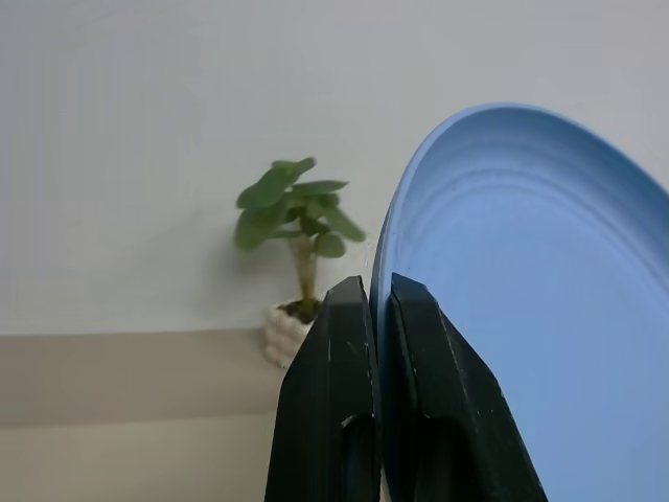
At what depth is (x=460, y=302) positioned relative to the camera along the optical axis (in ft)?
0.43

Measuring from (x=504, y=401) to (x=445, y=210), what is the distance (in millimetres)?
88

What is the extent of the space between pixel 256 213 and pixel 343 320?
441 mm

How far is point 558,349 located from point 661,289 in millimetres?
81

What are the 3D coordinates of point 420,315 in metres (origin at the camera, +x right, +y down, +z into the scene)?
(0.016, 0.012, 0.076)

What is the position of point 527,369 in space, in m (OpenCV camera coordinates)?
(0.063, 0.039, 0.134)

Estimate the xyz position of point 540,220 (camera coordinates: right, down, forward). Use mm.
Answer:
(85, -12, 169)

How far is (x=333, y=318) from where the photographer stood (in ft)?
0.25

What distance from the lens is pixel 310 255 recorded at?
0.55m

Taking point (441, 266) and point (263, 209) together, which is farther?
point (263, 209)

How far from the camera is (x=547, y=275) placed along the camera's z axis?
0.16m

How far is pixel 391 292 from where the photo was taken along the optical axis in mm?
85

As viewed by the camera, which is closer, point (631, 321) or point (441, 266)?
point (441, 266)

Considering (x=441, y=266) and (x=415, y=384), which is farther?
(x=441, y=266)

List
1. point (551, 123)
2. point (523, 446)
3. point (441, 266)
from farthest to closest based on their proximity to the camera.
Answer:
point (551, 123) > point (441, 266) > point (523, 446)

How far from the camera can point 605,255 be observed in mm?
180

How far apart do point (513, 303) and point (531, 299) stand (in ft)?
0.03

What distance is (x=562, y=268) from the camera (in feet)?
0.54

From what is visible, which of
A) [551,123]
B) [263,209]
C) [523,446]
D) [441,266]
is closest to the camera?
[523,446]

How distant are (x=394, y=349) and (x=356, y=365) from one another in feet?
0.04

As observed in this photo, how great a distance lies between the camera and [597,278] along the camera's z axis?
0.17 m

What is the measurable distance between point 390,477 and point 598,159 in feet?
0.55

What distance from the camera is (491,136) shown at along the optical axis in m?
0.15
